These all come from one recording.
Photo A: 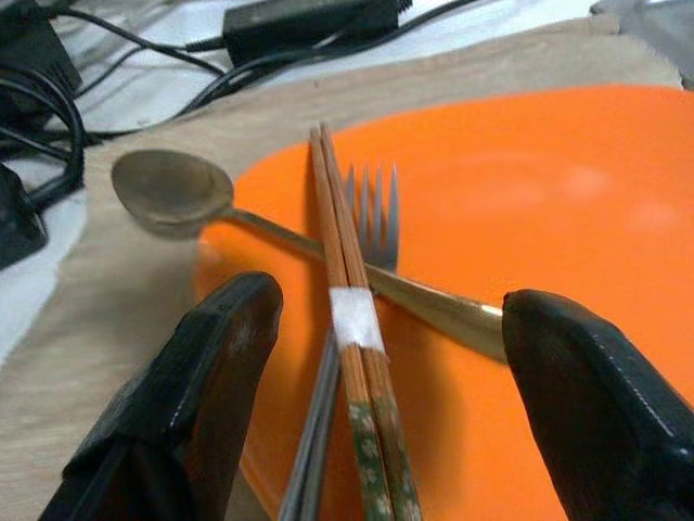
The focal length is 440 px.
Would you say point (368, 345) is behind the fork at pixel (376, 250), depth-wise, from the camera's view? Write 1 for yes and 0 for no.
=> 0
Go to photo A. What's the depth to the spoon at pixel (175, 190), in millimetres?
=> 193 mm
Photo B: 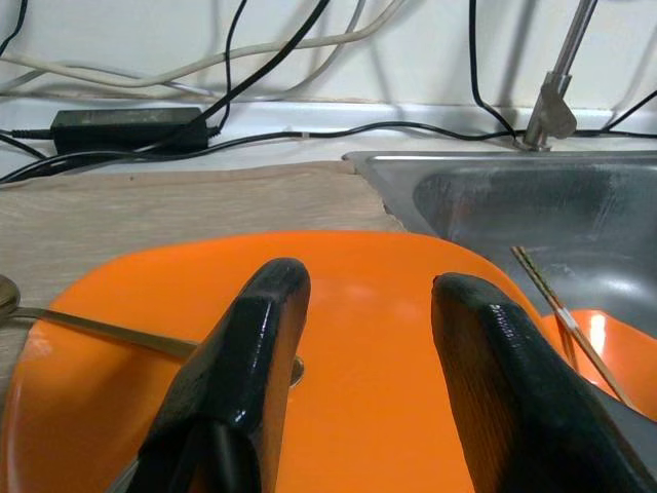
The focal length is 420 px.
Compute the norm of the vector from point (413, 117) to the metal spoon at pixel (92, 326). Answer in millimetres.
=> 442 mm
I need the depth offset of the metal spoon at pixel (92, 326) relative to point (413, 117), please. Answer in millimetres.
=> -339 mm
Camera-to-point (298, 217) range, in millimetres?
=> 318 mm
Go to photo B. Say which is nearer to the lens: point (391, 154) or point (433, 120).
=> Point (391, 154)
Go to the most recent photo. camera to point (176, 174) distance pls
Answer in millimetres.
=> 356 mm
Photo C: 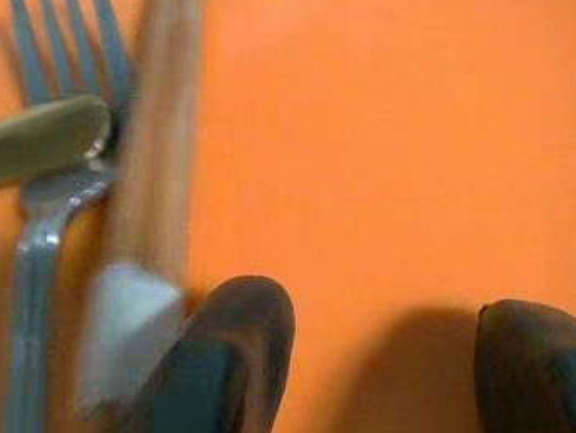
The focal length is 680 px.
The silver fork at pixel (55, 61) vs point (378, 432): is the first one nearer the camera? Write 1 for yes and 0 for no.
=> 0
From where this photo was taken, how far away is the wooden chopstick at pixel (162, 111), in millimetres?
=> 133 mm
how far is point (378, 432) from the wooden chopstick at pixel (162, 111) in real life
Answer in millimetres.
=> 73 mm
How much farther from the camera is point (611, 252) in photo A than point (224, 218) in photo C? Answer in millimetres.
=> 36 mm
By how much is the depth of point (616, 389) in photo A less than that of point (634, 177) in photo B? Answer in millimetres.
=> 470 mm
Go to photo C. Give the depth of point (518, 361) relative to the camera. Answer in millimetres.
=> 78 mm
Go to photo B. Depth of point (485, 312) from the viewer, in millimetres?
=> 74 mm
